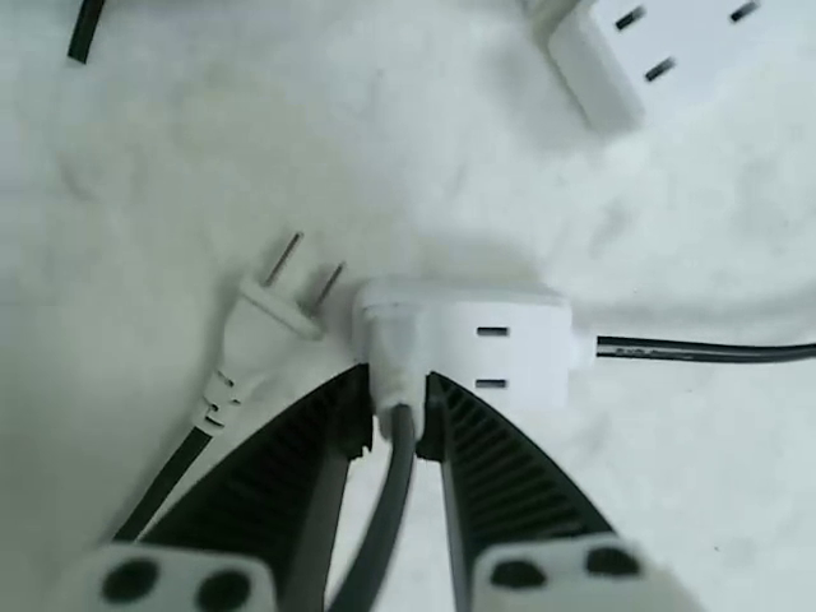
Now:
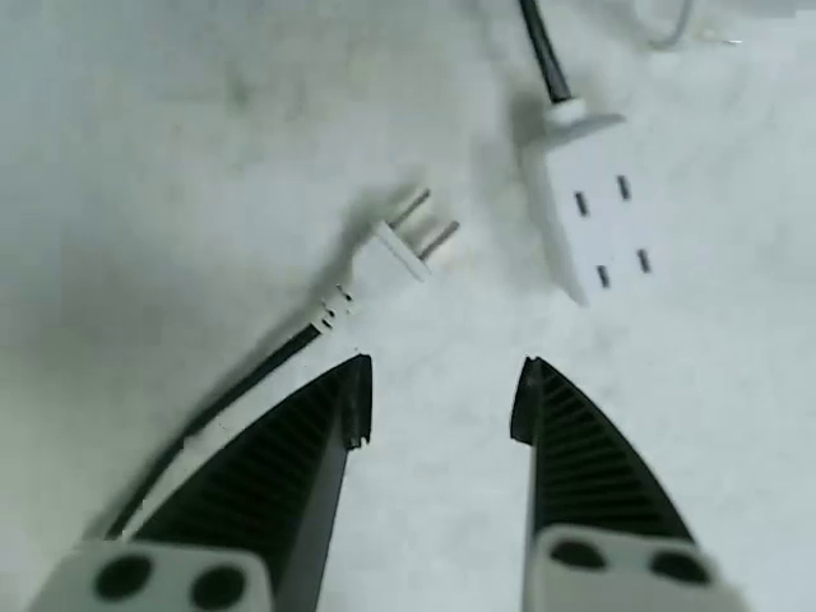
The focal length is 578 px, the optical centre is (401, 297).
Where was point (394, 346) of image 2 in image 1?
hidden
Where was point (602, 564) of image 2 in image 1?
on the gripper
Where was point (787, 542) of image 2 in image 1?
out of view
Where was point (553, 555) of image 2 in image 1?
on the gripper
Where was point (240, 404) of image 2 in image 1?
hidden
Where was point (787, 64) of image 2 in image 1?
out of view
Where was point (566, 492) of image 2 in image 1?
on the gripper
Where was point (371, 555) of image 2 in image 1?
out of view
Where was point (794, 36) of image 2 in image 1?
out of view
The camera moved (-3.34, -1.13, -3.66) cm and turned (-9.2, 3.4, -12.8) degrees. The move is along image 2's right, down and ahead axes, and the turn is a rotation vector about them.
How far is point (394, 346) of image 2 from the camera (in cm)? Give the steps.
Same point in image 1: hidden, so can't triangulate
Estimated depth ≈ 19.4 cm
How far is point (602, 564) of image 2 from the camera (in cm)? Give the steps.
Same point in image 1: it moves with the camera, so can't triangulate
Estimated depth ≈ 7.4 cm
